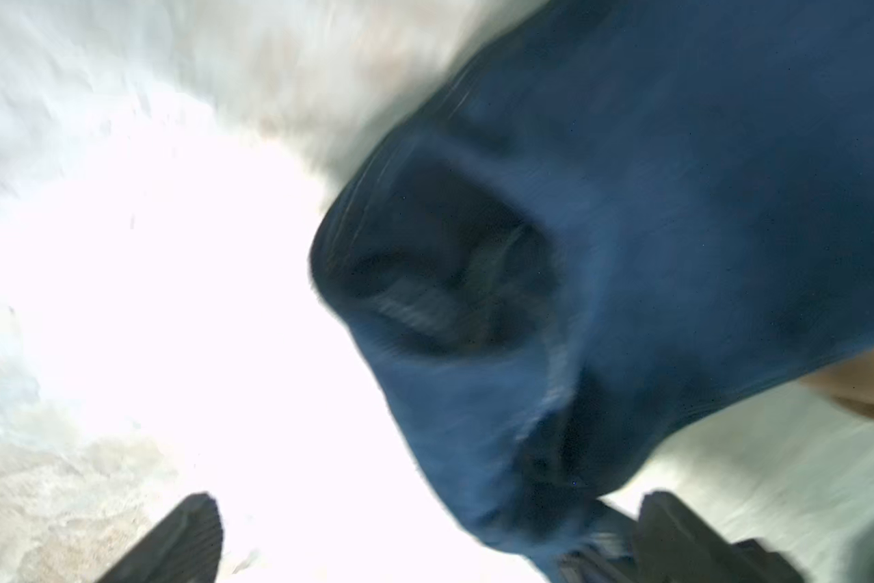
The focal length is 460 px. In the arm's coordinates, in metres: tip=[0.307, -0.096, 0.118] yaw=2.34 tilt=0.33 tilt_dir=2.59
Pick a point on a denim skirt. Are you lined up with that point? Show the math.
Denim skirt: at (739, 170)
Where the gripper would land: (351, 275)
Error right in the image: about 0.163 m
Error up in the image: about 0.034 m
Image right, in the arm's axes = (cos(yaw), sin(yaw)) = (cos(2.34), sin(2.34)) = (-0.696, 0.718)
Image up, in the arm's axes = (-sin(yaw), cos(yaw)) = (-0.718, -0.696)
Move = error right * image right + error up * image up = 0.163 * (-0.696, 0.718) + 0.034 * (-0.718, -0.696) = (-0.138, 0.093) m
Goal = tip + move = (0.307, -0.096) + (-0.138, 0.093) = (0.169, -0.003) m
Length of the move = sqrt((-0.138)^2 + 0.093^2) = 0.166 m
Lined up (within 0.02 m)? 0.166 >= 0.02, so no
